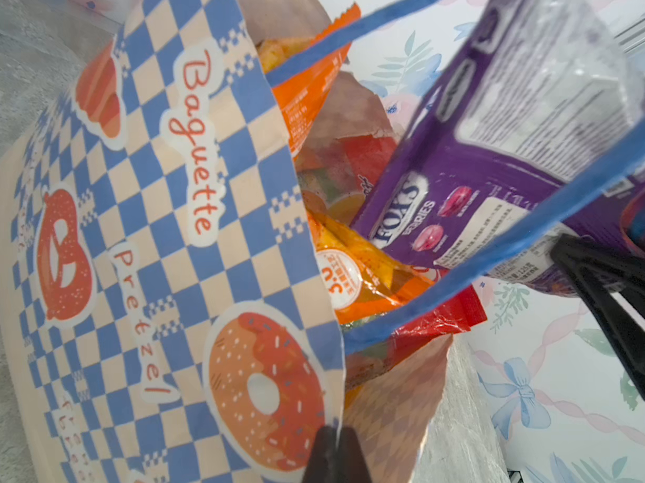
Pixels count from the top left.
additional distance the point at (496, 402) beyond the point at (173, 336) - 720mm
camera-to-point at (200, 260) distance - 117mm
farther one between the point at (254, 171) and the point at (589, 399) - The point at (589, 399)
